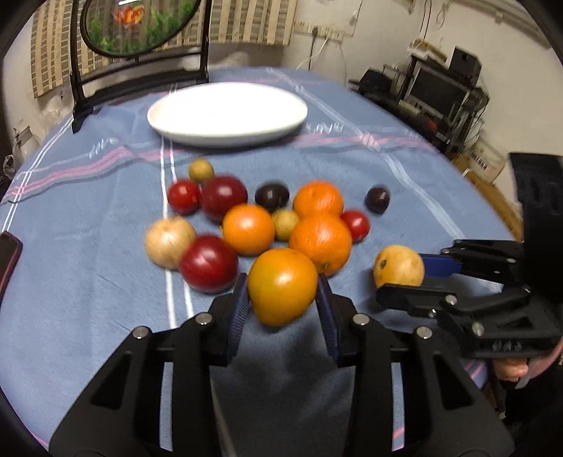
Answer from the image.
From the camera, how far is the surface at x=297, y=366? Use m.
0.115
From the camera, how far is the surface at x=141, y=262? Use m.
0.144
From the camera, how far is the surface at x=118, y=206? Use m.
0.175
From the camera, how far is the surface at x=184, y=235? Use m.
0.143
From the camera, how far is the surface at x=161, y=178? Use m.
0.205
